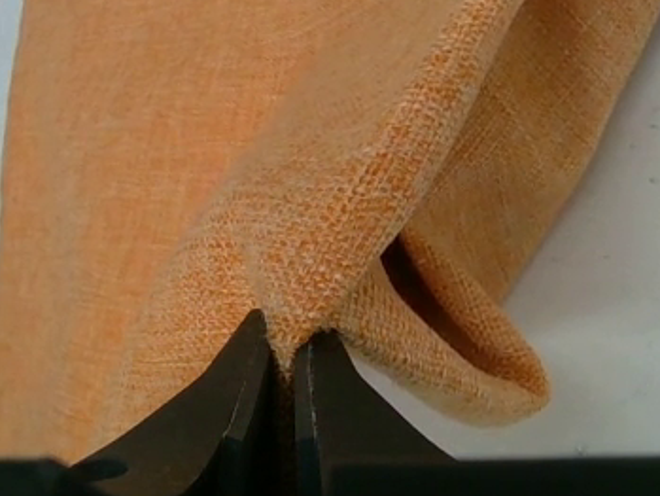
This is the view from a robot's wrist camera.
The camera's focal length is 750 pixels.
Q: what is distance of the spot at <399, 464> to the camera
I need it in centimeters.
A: 3.5
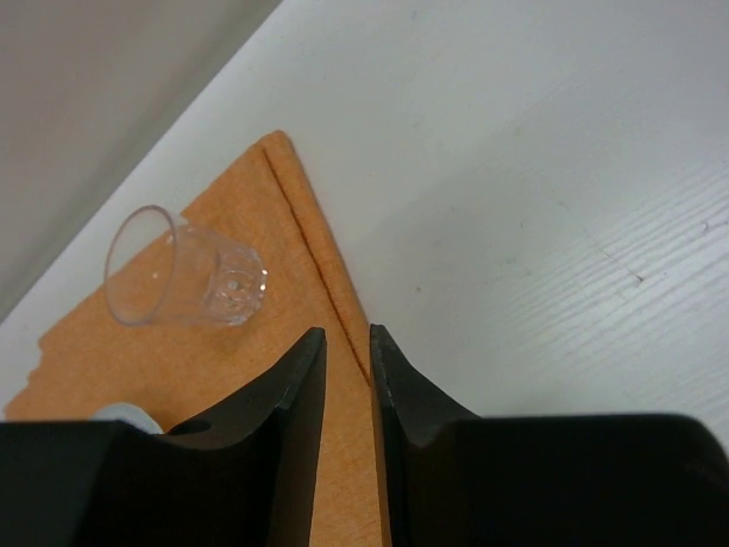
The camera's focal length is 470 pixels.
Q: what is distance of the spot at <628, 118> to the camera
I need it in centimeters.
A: 25.1
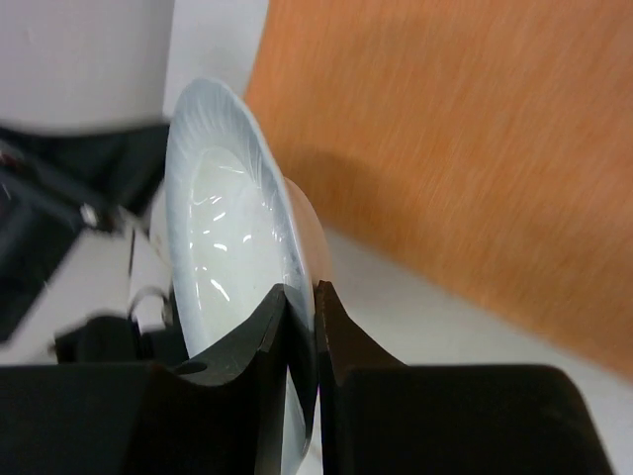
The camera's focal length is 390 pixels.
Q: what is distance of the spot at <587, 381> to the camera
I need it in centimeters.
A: 17.2
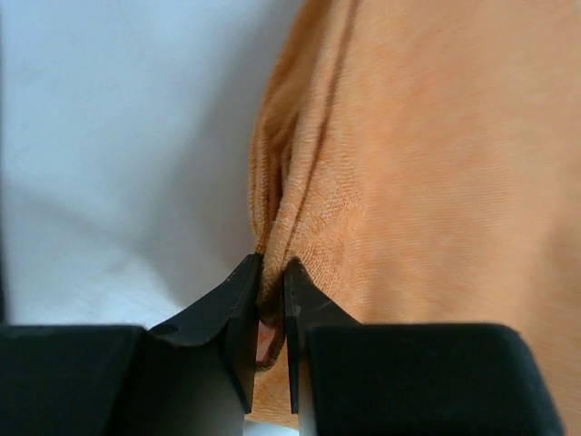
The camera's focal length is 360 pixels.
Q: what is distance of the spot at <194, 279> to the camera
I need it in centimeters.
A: 19.8
